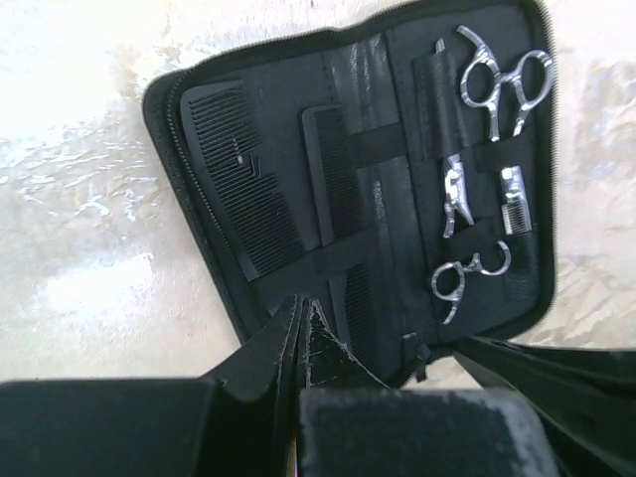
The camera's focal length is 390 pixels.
Prompt: Tell me the distance from the viewpoint to point (120, 173).
Response: approx. 18.1cm

Prompt: Which is closer to the camera if you compare point (367, 258) and point (100, 201)?
Response: point (100, 201)

Prompt: Which is further into the scene, point (106, 286) or point (553, 269)?
Response: point (553, 269)

Prompt: How much distance separates the camera from point (57, 277)?
Response: approx. 18.7cm

Prompt: Estimate the real-world distance between point (496, 41) and point (367, 258).
Response: approx. 13.8cm

Prompt: Estimate how far from the lens point (496, 41) is.
Response: approx. 20.7cm

